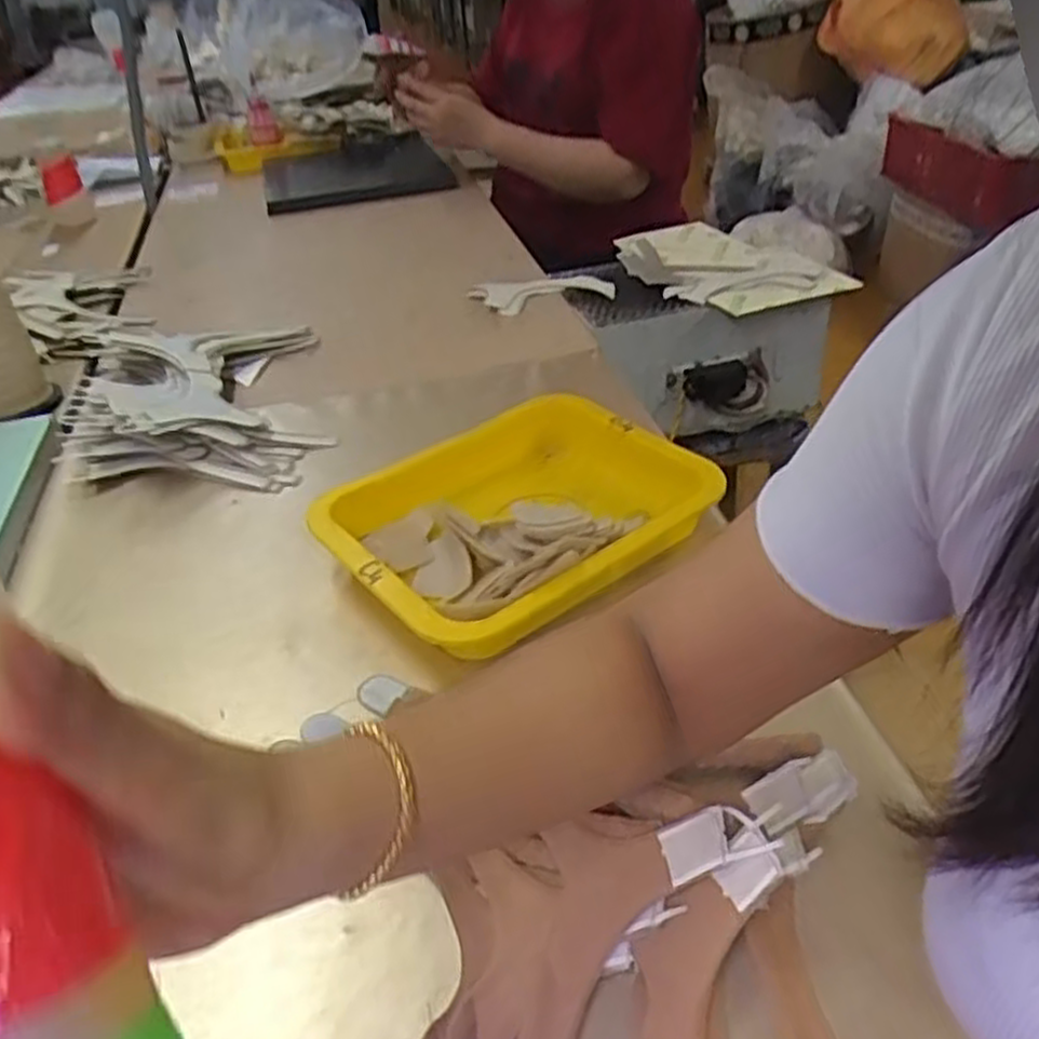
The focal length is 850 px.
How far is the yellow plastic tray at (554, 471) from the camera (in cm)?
61.8
